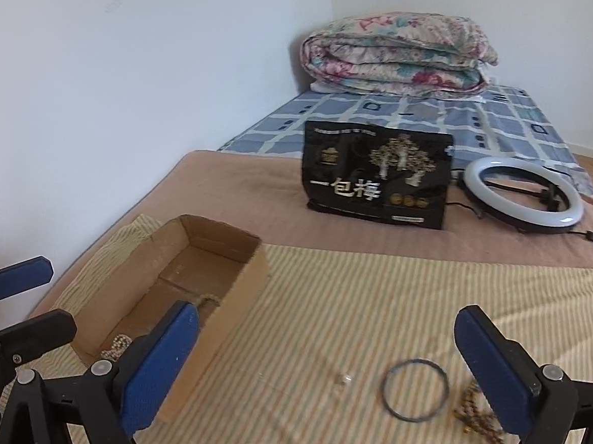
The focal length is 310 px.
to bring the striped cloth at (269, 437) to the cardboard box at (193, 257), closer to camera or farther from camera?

farther

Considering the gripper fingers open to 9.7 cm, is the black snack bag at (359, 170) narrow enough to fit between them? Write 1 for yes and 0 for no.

0

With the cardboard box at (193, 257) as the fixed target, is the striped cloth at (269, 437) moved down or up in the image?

up

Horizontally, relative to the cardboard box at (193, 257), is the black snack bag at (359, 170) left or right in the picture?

right

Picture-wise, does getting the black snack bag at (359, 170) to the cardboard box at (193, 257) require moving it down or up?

down

